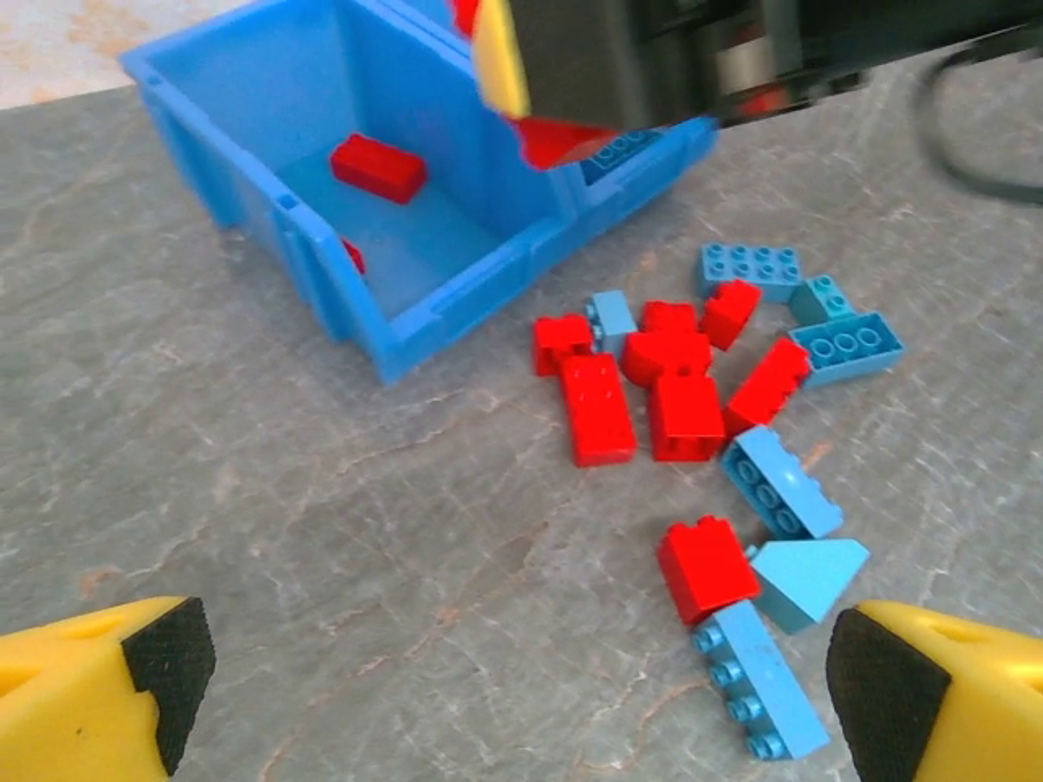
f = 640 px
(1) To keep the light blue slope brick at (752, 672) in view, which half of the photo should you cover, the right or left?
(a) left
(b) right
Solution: a
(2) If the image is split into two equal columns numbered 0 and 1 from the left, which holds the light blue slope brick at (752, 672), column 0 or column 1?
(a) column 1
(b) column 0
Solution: a
